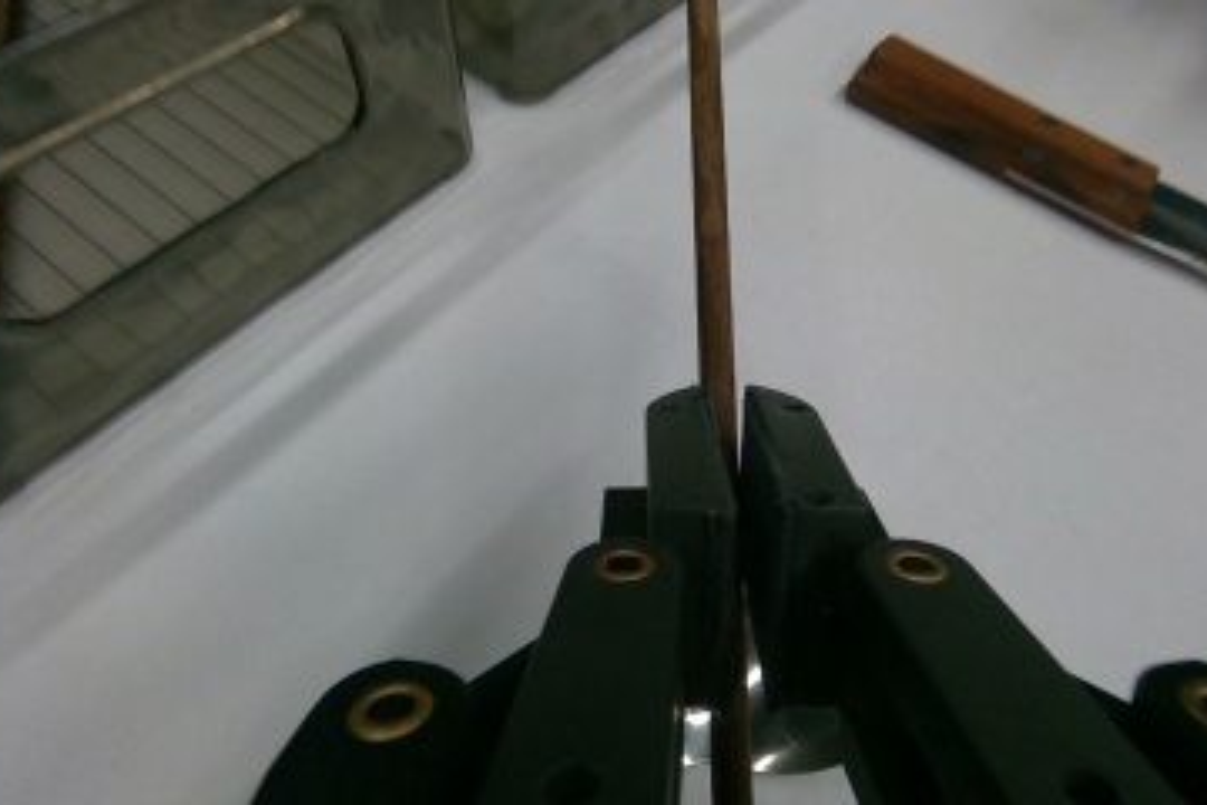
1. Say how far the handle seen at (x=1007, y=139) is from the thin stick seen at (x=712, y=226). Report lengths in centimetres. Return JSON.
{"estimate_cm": 15.6}
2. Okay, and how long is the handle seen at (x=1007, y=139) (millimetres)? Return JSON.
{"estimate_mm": 97}
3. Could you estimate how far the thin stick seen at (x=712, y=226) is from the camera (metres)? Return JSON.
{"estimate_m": 0.119}
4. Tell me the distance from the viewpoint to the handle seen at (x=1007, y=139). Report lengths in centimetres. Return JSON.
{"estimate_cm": 22.5}
